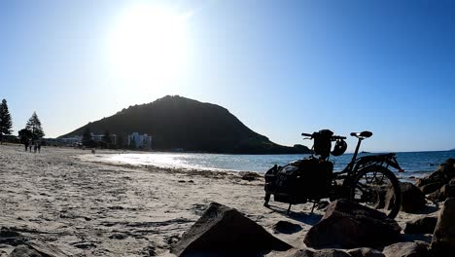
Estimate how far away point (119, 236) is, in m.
5.113
